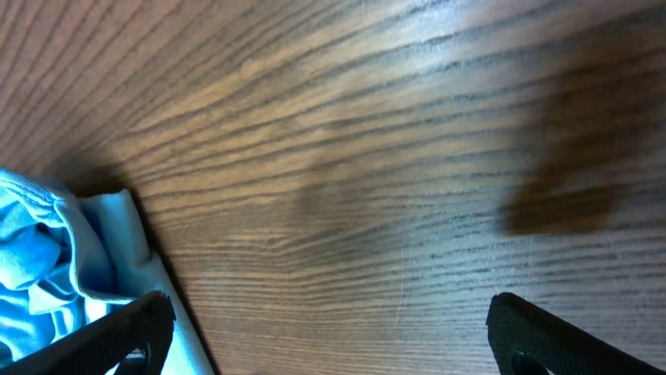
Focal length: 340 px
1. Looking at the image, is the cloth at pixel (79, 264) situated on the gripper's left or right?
left
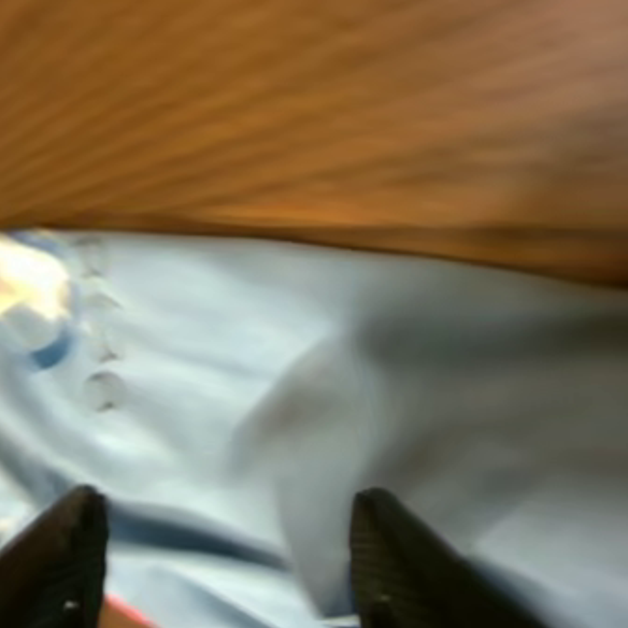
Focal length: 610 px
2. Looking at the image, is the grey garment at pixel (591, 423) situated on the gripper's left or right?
right
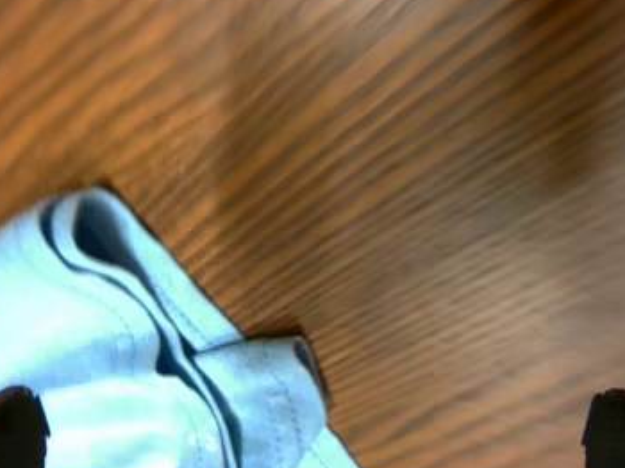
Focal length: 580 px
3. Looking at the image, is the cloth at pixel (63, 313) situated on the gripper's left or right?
left
